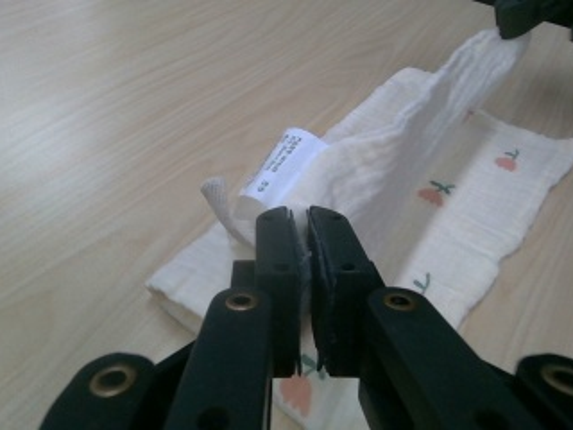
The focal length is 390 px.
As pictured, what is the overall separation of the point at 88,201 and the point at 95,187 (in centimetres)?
1.2

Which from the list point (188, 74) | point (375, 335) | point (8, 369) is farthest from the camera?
point (188, 74)

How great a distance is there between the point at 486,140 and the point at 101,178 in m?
0.278

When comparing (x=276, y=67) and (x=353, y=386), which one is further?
(x=276, y=67)

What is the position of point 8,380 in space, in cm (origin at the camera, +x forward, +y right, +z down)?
(15.6, -11.8, 7.0)

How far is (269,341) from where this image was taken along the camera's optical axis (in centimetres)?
6.2

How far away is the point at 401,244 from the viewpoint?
0.751ft

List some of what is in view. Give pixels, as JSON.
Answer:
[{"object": "fabric", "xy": [382, 153]}, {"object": "white label", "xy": [289, 162]}]

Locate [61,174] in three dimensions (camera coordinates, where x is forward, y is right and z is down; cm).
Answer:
(23.4, -14.1, -2.5)

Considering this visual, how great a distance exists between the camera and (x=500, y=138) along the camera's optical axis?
1.010 feet

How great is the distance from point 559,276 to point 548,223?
4.2 cm

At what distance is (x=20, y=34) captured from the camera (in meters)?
0.337

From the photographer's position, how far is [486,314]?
206 millimetres

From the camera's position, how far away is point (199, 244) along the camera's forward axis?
0.210 meters

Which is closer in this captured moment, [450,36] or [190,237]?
[190,237]

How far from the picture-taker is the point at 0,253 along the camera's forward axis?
19.3cm

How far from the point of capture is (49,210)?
21.4cm

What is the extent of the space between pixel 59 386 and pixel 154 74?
249mm
